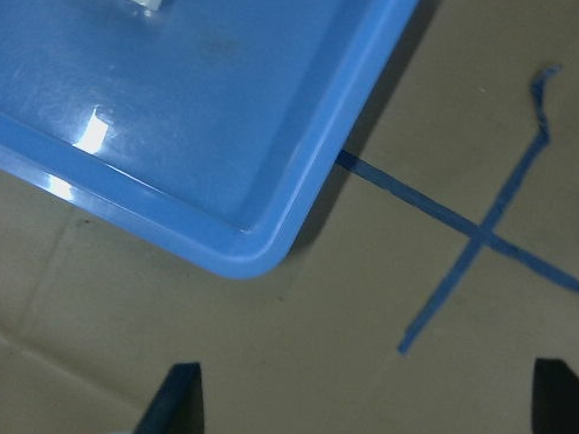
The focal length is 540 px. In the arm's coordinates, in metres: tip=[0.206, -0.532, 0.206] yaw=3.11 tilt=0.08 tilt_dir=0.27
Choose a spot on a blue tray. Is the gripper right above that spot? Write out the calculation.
Blue tray: at (193, 121)
Spot straight below the gripper: (365, 226)
Offset right in the picture ≈ -0.115 m
Offset up in the picture ≈ 0.073 m
Picture right, in the arm's axes = (cos(yaw), sin(yaw)) = (cos(3.11), sin(3.11)) = (-1.000, 0.032)
Picture up, in the arm's axes = (-sin(yaw), cos(yaw)) = (-0.032, -1.000)
Move = offset right × picture right + offset up × picture up = -0.115 × (-1.000, 0.032) + 0.073 × (-0.032, -1.000) = (0.113, -0.077) m
Goal = tip + move = (0.206, -0.532) + (0.113, -0.077) = (0.319, -0.609) m
Length of the move = √(0.113² + (-0.077)²) = 0.137 m
Lined up (within 0.02 m)? 0.137 ≥ 0.02, so no
